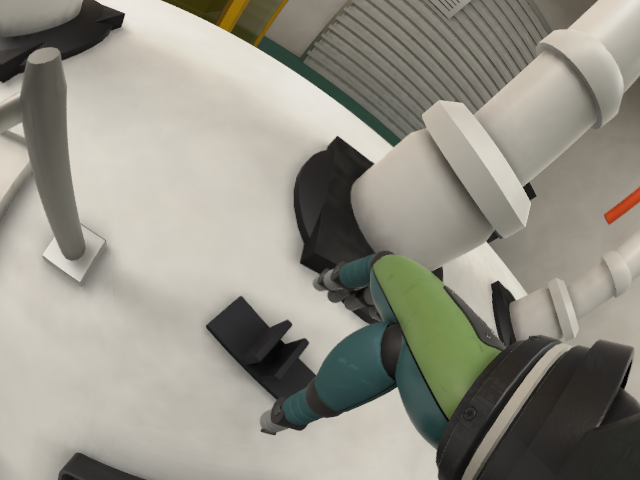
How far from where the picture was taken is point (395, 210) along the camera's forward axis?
349 mm

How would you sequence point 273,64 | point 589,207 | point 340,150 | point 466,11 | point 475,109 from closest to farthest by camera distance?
point 340,150 < point 273,64 < point 589,207 < point 466,11 < point 475,109

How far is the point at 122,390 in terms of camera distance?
0.15m

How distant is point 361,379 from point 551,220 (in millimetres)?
3493

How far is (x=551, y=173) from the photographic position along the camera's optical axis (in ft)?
8.08

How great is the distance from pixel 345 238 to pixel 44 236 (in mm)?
361

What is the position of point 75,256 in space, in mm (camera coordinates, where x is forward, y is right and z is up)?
(160, -209, -14)

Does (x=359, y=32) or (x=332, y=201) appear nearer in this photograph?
(x=332, y=201)

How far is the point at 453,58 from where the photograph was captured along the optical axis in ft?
8.27

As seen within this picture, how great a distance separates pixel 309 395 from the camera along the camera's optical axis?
109 millimetres

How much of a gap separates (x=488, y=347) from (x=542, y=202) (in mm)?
3660

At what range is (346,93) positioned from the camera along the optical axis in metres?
3.23

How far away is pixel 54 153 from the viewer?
0.08 metres

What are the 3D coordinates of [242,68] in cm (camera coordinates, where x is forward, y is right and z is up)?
(49.7, -17.5, 38.6)

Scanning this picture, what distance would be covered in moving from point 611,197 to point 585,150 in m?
0.82

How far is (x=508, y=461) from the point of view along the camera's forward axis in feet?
0.10

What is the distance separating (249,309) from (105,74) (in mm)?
426

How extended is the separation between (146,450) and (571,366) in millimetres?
267

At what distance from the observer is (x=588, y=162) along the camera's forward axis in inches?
77.58

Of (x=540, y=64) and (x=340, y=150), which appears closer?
(x=540, y=64)

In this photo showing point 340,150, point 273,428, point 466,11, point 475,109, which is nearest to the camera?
point 273,428

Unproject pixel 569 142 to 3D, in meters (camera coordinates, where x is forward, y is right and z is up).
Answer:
(0.233, 0.342, 0.134)

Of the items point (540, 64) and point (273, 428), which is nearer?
point (273, 428)
